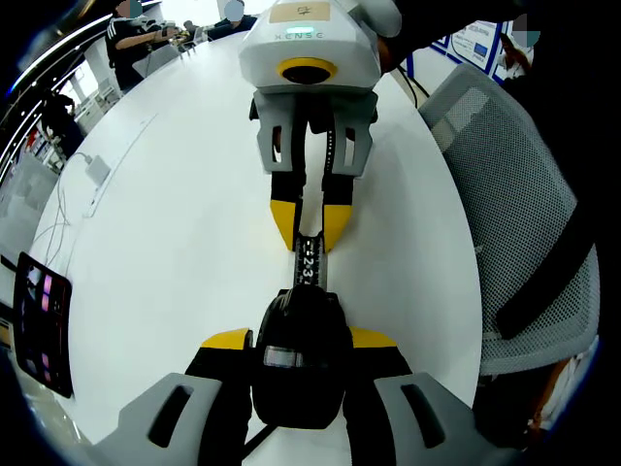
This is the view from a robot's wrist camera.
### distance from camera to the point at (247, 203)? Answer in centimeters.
21.2 cm, roughly.

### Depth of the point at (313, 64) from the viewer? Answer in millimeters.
I'd say 68 mm.

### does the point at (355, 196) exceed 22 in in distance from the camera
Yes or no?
no

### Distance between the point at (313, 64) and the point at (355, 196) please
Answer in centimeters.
Around 16.3 cm.

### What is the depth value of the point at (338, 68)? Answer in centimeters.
Estimated at 7.4 cm.

